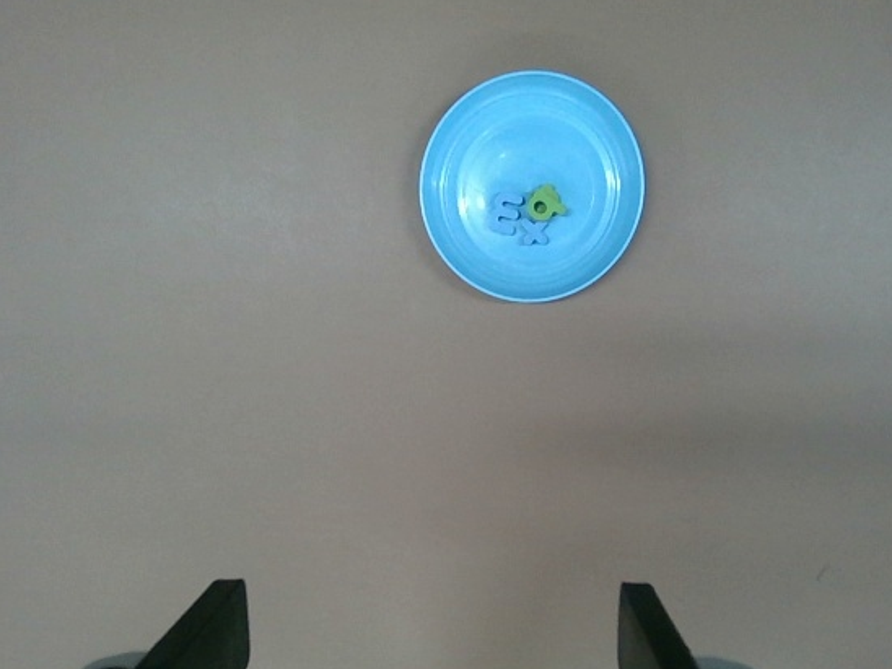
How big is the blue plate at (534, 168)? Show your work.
Actual size: about 19.9 cm
Edges: (451, 267), (613, 105)
Apparent size = sqrt((613 - 451)^2 + (267 - 105)^2) = 229 px
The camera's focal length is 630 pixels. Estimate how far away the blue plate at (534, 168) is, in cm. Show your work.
Distance from the camera = focal length * actual size / apparent size = 630 * 19.9 / 229 = 54.7 cm
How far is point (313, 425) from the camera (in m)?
0.630
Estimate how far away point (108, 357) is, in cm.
62.1
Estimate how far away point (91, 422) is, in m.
0.634
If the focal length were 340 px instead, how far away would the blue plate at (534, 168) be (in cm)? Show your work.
Distance from the camera = focal length * actual size / apparent size = 340 * 19.9 / 229 = 29.5 cm
